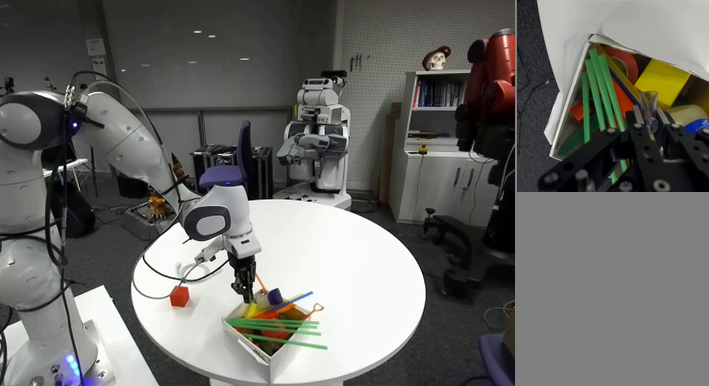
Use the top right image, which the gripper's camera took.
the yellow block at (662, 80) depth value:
8.5 in.
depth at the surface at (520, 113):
49.3 in.
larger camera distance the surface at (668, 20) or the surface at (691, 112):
The surface at (668, 20).
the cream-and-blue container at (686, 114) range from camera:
7.9 in.
